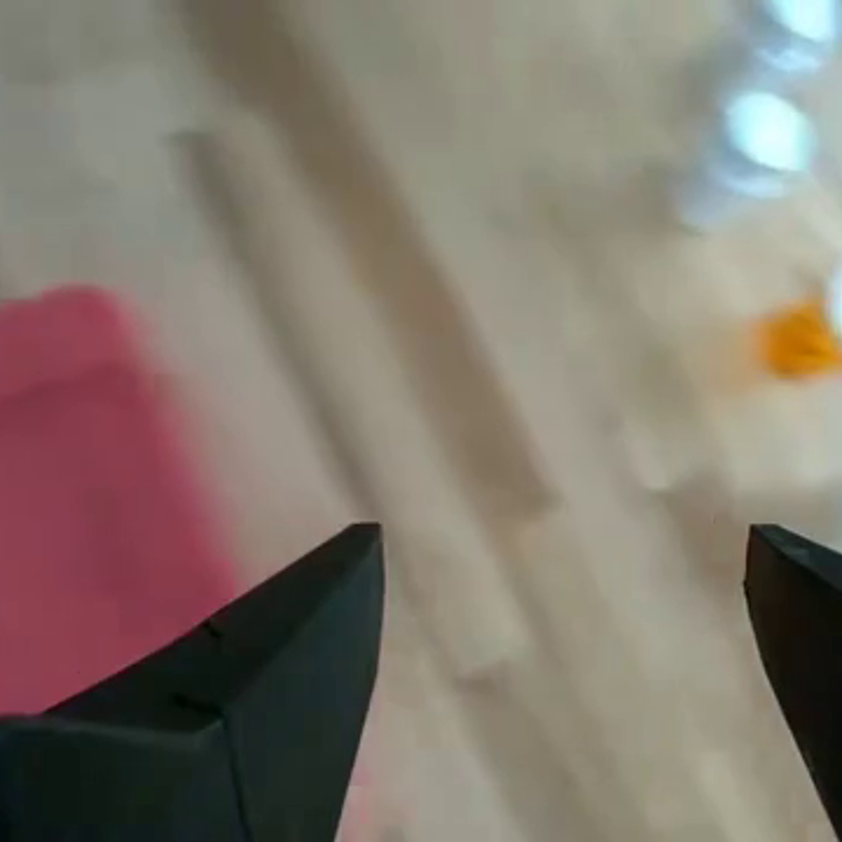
(1) If the white bottle at pixel column 758, row 143 were knocked straight sideways toward the closer of the photo's left and right edges, which edge would it head for, right or left?
(a) right
(b) left
Solution: (a) right
(2) Starting from the centre of the picture, which direction leads away from the white bottle at pixel column 758, row 143, left or right?
(a) left
(b) right
Solution: (a) left
